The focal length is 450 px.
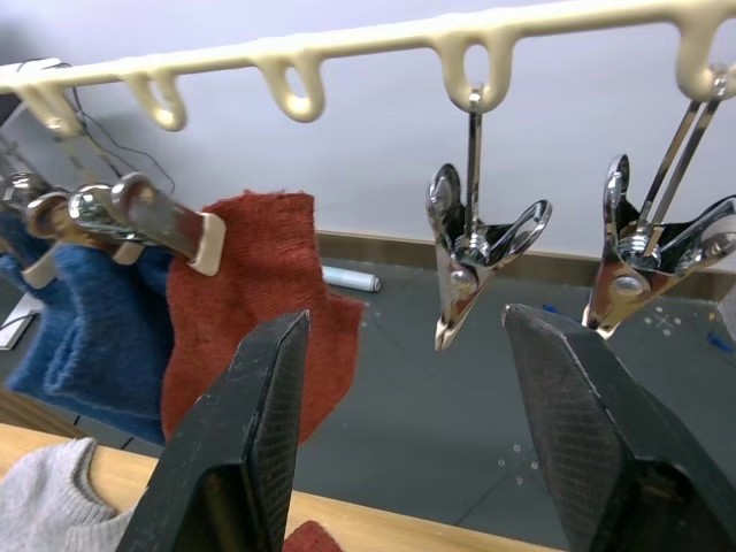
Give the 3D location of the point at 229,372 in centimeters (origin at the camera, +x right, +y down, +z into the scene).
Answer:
(-2.3, 1.6, 7.4)

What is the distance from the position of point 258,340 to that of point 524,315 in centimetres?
5.4

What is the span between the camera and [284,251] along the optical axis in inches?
7.09

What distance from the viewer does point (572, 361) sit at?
2.87 inches

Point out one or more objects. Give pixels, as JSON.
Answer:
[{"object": "free metal clip", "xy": [470, 254]}]

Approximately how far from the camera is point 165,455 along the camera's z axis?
0.203ft

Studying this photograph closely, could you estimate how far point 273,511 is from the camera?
6.9 centimetres

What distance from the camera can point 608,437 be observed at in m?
0.063

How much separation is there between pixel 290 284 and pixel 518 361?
10.9cm

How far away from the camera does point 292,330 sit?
0.287ft

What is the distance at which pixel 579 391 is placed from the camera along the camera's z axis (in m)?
0.070

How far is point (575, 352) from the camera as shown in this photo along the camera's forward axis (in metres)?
0.074

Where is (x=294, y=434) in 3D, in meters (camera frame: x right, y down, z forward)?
(-0.013, 0.029, 0.082)
